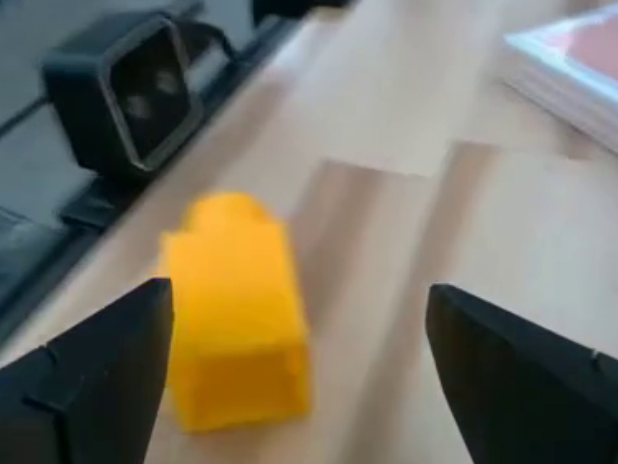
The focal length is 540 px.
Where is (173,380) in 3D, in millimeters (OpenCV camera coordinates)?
(-30, 33, 118)

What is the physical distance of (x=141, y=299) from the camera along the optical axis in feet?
0.305

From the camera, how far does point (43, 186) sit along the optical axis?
1467mm

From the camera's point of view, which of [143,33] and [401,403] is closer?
[401,403]

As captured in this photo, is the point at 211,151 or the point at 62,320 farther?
the point at 211,151

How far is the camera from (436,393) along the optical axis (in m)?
0.135

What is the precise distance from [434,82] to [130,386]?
198 millimetres

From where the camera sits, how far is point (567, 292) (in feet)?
0.507

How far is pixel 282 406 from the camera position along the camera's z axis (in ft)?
0.415

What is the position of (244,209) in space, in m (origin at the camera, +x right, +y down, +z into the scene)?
(-0.018, -0.006, 0.146)

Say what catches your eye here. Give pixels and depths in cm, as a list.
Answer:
- yellow brick (237, 314): 11.7 cm

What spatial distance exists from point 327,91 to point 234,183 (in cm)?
7.0

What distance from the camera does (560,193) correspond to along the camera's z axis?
0.600 ft

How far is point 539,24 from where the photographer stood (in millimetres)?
271

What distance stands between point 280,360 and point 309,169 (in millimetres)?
97

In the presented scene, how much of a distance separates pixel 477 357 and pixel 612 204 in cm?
11.4

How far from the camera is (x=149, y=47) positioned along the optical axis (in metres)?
0.177

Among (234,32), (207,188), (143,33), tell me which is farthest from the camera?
(234,32)
